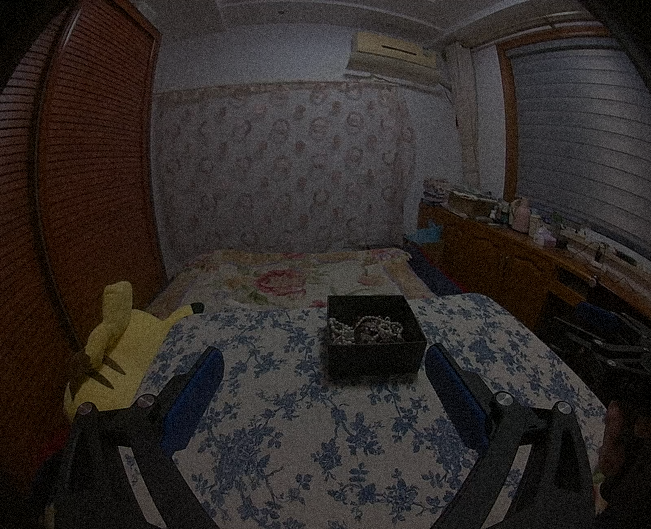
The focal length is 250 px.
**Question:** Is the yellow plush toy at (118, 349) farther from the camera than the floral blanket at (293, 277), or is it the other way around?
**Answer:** It would be the floral blanket.

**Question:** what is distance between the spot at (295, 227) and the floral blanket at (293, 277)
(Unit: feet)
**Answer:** 3.3 feet or so.

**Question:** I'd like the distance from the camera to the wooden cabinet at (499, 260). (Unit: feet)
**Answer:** Looks like 4.4 feet.

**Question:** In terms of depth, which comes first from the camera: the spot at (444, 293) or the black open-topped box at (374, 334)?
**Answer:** Closer: the black open-topped box at (374, 334)

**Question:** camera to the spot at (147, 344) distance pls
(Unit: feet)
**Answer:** 1.6 feet.

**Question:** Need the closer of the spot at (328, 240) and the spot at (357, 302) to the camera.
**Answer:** The spot at (357, 302), I think.

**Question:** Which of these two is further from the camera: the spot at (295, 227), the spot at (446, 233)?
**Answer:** That's the spot at (295, 227).

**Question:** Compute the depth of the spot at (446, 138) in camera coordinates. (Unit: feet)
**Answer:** About 6.7 feet from the camera.

